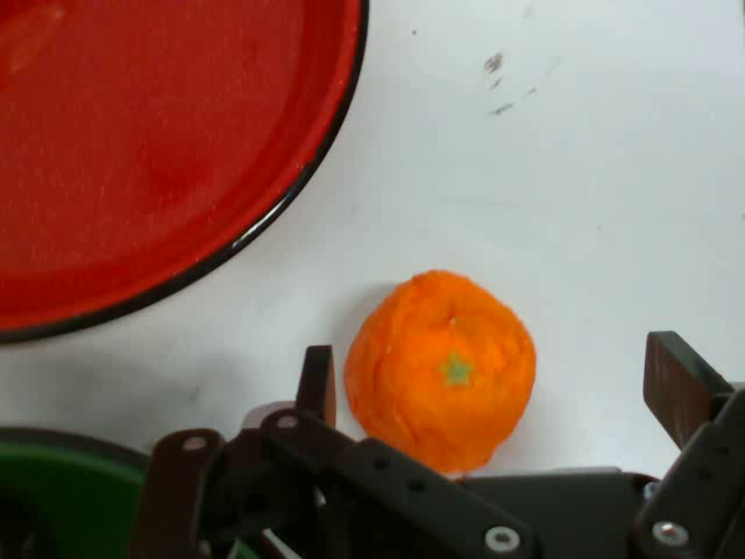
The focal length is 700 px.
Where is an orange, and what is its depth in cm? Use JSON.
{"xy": [441, 367], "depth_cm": 20.0}
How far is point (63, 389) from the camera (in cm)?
23.5
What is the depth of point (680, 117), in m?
0.28
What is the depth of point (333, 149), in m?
0.27
